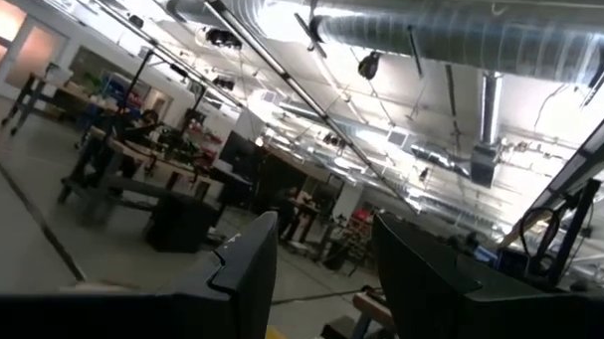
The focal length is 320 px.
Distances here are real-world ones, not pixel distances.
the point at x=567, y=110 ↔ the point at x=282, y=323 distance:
3.48 m
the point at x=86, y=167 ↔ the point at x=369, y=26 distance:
3.33 m
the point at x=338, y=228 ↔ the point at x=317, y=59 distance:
2.91 m
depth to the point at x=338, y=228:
5.74 m
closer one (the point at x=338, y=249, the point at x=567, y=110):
The point at x=567, y=110
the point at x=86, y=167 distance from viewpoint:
3.54 m
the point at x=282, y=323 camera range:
3.15 m
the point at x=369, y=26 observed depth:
2.96 m
